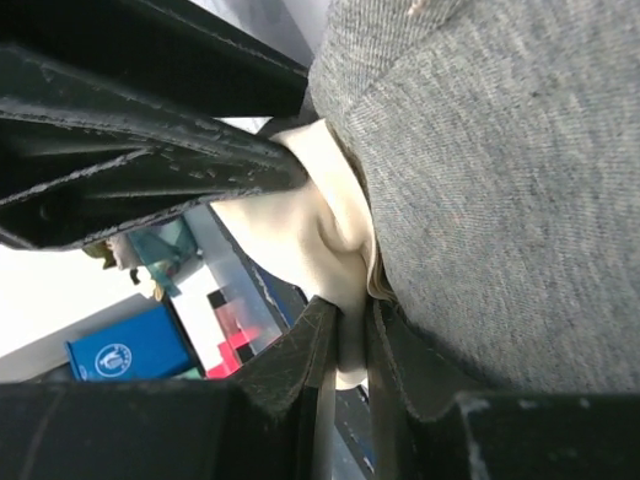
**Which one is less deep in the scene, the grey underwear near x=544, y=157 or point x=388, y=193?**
the grey underwear near x=544, y=157

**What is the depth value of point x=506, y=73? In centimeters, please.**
7 cm

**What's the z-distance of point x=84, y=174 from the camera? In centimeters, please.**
12 cm

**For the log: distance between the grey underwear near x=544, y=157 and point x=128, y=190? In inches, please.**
4 in

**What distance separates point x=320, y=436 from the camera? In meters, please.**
0.08 m

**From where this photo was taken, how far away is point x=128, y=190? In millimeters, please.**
134 mm

